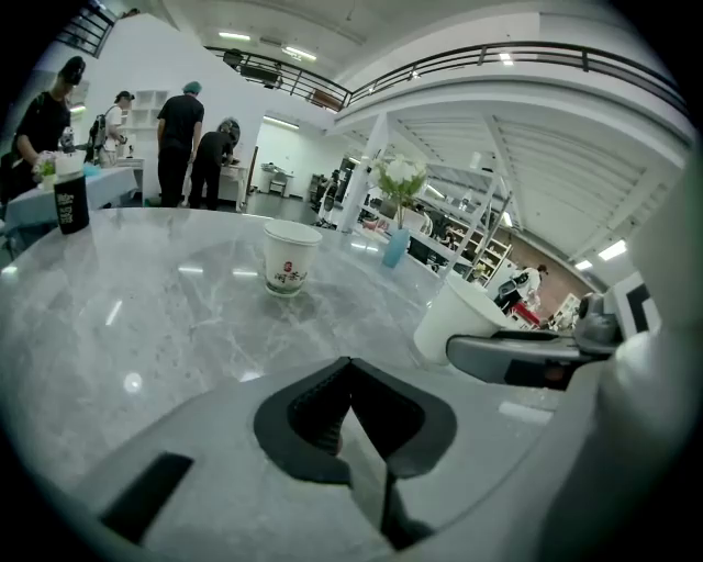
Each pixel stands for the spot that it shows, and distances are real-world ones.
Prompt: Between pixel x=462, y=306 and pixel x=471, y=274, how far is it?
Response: 2.53 m

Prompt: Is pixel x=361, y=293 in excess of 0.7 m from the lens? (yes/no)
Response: no

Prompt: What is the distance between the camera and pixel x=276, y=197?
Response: 4.51 m

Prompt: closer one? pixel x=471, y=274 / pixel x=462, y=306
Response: pixel x=462, y=306

